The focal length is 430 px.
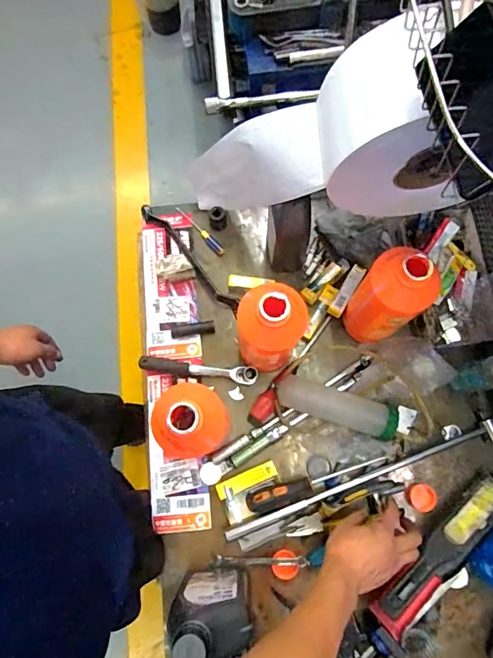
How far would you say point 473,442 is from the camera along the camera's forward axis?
72.2 centimetres

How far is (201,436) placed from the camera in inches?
20.80

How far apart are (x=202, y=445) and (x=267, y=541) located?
26.7 cm

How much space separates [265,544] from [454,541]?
286 millimetres

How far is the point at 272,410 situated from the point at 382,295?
0.277 metres

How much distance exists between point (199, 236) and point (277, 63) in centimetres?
33.1

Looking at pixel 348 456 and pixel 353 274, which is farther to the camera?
pixel 353 274

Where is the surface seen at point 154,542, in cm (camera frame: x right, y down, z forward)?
(-11.6, 26.8, 53.9)

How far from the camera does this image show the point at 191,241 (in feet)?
2.711

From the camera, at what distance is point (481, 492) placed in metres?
0.684

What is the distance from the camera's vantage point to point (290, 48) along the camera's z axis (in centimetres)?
76.1

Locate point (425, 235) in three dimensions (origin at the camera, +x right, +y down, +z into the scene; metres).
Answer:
(0.326, -0.170, 0.781)

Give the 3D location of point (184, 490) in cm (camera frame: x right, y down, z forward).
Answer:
(-10.5, 27.2, 72.3)

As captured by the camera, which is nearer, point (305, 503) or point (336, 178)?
point (336, 178)

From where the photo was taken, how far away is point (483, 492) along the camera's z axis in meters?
0.684

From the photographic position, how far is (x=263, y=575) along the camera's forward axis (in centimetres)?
69.9

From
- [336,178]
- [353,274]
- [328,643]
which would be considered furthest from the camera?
[353,274]

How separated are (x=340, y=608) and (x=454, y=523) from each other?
26.6cm

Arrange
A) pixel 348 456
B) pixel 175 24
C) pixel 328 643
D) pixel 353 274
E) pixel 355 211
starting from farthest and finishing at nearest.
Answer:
pixel 175 24, pixel 353 274, pixel 348 456, pixel 355 211, pixel 328 643

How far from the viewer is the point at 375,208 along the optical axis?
62.2cm

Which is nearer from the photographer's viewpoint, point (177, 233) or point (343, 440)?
point (343, 440)

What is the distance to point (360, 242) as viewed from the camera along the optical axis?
790 mm

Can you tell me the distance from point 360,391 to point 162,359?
13.73 inches
